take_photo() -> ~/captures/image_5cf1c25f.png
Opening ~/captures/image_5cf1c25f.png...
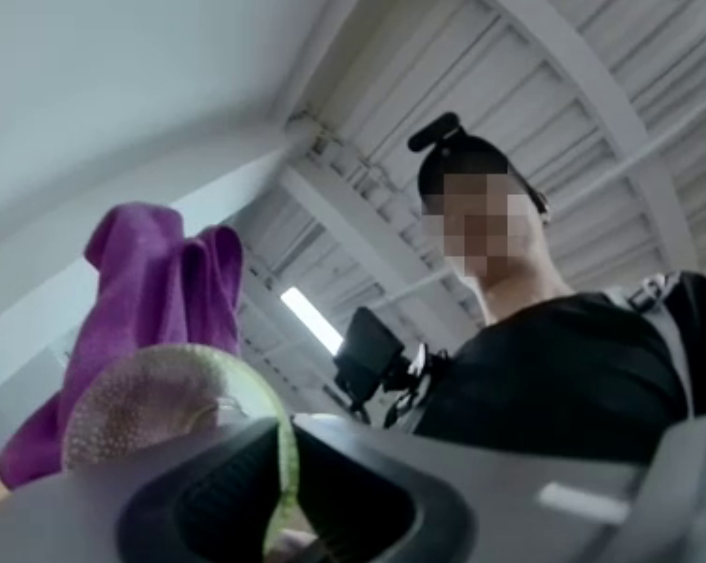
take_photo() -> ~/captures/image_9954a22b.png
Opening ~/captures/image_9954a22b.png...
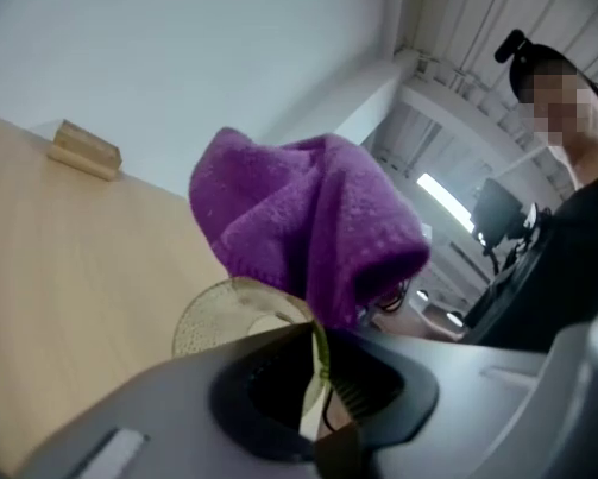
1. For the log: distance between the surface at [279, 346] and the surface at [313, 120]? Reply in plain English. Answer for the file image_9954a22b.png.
The surface at [279, 346] and the surface at [313, 120] are 122.4 cm apart.
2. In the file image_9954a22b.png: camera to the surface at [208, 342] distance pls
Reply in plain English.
The distance between the lens and the surface at [208, 342] is 11.5 cm.
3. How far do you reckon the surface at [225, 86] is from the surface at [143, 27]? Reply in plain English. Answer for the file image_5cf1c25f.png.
A straight line from the surface at [225, 86] to the surface at [143, 27] would be 51.6 cm long.
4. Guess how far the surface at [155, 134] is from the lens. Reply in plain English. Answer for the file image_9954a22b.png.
The depth of the surface at [155, 134] is 50.7 cm.
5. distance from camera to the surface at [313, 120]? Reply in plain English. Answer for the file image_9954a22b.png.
The scene depth at the surface at [313, 120] is 99.7 cm.
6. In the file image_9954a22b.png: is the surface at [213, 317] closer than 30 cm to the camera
Yes
